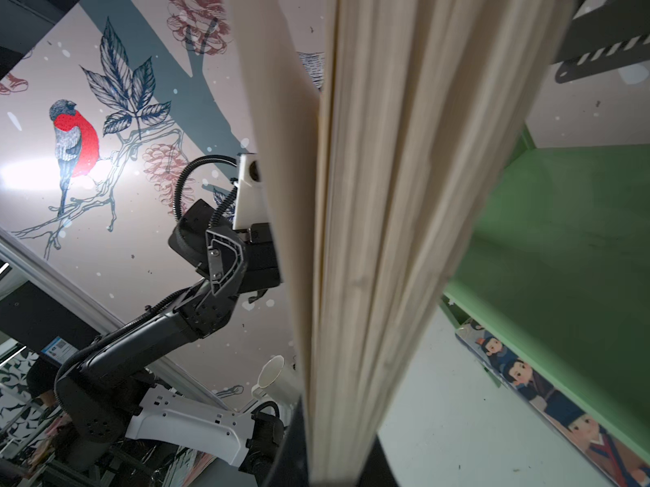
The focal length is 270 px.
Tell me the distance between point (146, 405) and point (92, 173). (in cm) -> 51.8 centimeters
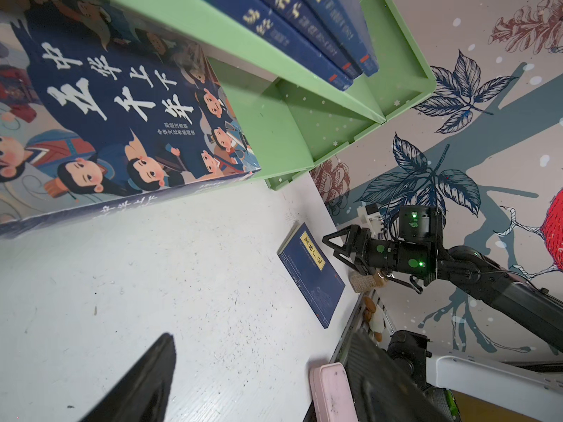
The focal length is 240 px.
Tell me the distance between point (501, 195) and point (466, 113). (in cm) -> 20.5 centimeters
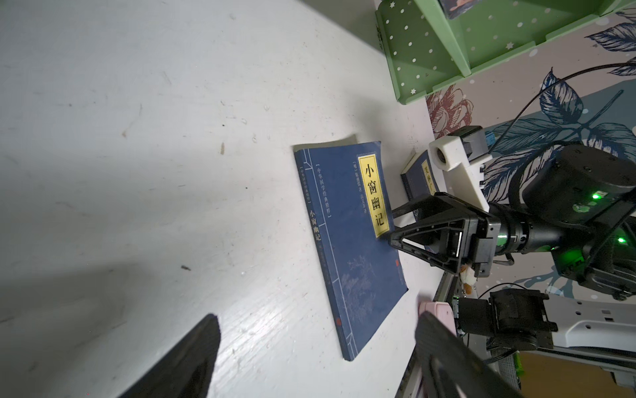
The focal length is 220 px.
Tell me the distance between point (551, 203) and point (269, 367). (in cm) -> 30.3 centimeters
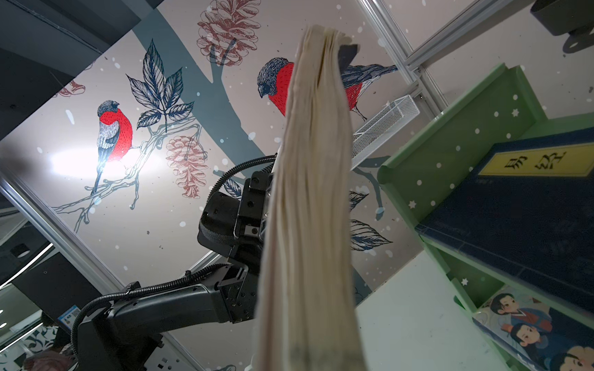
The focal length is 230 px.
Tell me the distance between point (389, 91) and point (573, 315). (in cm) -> 65.0 centimeters
